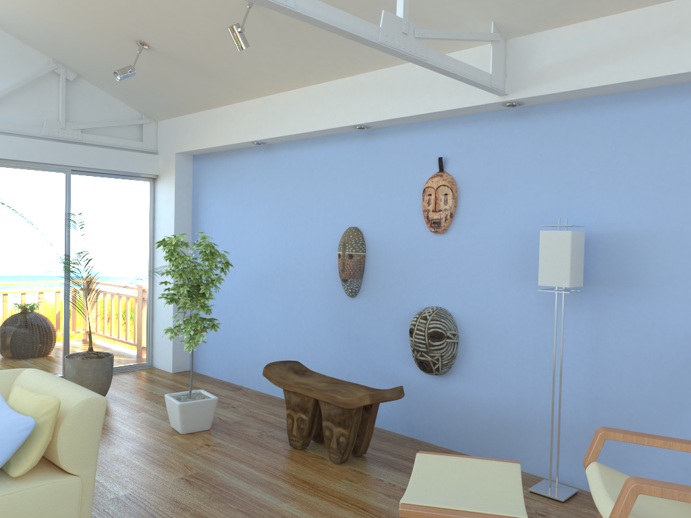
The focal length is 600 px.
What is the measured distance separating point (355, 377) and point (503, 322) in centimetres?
134

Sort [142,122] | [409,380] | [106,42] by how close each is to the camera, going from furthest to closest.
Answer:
[142,122] → [106,42] → [409,380]

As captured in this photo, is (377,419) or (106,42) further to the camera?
(106,42)

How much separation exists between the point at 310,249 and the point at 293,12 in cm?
277

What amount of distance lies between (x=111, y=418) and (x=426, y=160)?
2.99 m

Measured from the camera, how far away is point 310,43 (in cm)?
404

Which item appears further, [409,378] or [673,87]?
[409,378]

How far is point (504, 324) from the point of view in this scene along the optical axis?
12.1ft

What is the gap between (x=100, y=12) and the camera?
14.5 ft

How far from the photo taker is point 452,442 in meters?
3.96

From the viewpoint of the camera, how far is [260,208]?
5.33 m

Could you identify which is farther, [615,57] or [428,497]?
[615,57]

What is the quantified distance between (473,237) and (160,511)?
2391 mm

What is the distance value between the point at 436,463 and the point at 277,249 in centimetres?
294

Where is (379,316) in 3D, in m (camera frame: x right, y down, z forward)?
(0.25, 0.42, 4.39)

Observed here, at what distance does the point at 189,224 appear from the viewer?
6.09 meters

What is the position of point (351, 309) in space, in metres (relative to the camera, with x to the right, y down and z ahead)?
(0.04, 0.39, 4.59)

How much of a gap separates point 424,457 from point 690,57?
2.22 meters

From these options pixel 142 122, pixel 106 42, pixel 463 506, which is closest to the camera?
pixel 463 506

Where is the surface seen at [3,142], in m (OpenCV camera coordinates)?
(-2.91, -0.99, 5.09)

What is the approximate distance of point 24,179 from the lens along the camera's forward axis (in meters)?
5.29

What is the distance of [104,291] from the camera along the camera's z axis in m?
5.91

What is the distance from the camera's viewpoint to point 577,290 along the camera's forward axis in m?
3.38
